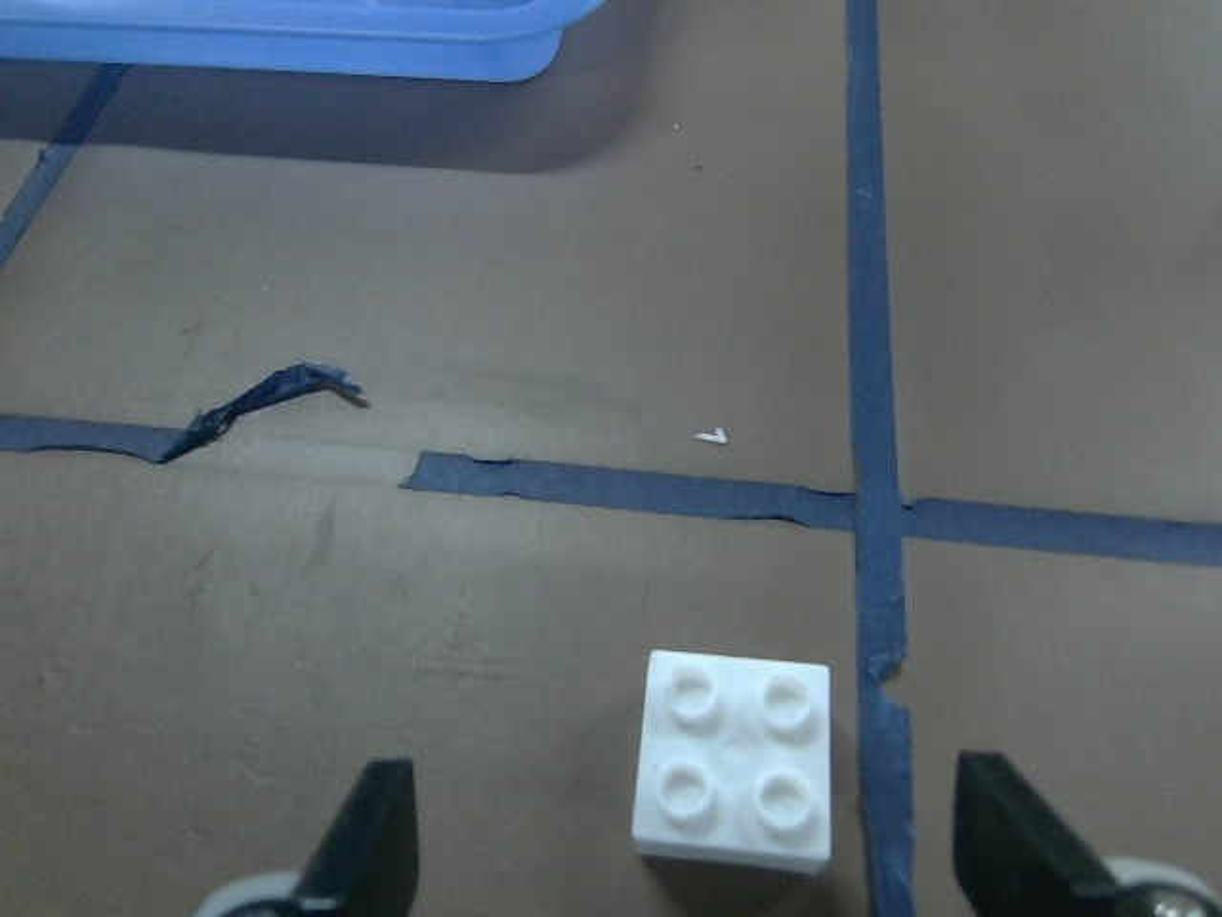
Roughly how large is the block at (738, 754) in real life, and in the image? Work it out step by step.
Real size ≈ 3.3 cm
Edges: (729, 862), (747, 660)
Size in the image = √((747 - 729)² + (862 - 660)²) = 203 px
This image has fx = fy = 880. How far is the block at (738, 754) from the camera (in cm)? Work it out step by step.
Distance = focal length · real size / size in the image = 880 · 3.3 / 203 = 14.3 cm
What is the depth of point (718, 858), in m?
0.146
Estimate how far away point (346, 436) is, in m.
0.210
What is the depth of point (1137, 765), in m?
0.162
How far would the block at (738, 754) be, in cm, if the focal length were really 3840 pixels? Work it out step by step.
Distance = focal length · real size / size in the image = 3840 · 3.3 / 203 = 62.4 cm
